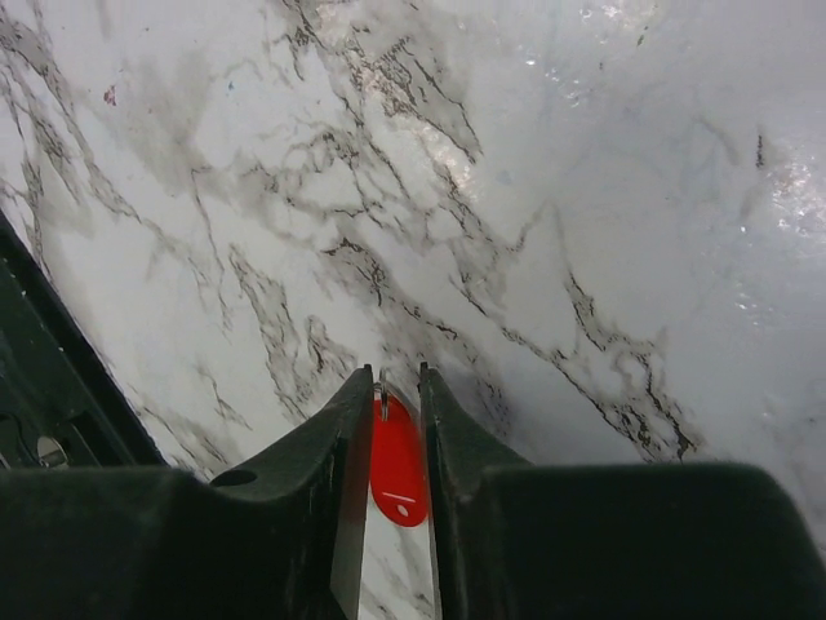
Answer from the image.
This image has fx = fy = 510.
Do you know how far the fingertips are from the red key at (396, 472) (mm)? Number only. 41
